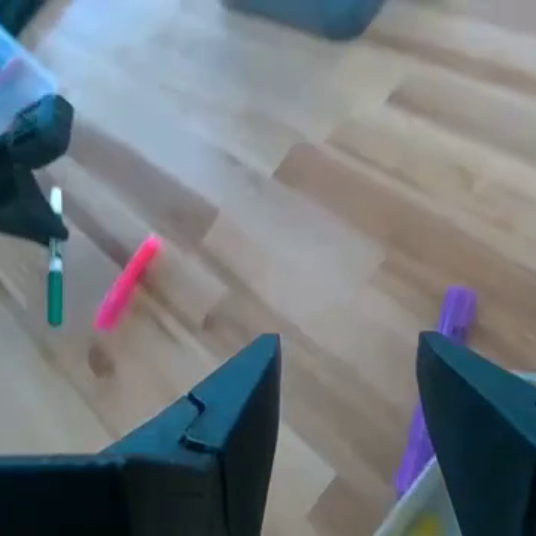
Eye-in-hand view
Operator check: the green marker near (55,262) left or right of TCP?
left
i need the depth for the green marker near (55,262)
Report lengths in centimetres. Roughly is fine. Just the number.
40
Estimate the distance from the camera to the grey bin near (347,23). Report lengths in centimetres. Roughly is fine. Just the number.
38
How far does the hand have to reach forward to get level with the pink marker near (115,302)? Report lengths in centimetres. Roughly is fine. Just the number.
26
Would you say the pink marker near (115,302) is left or right of the gripper?
left
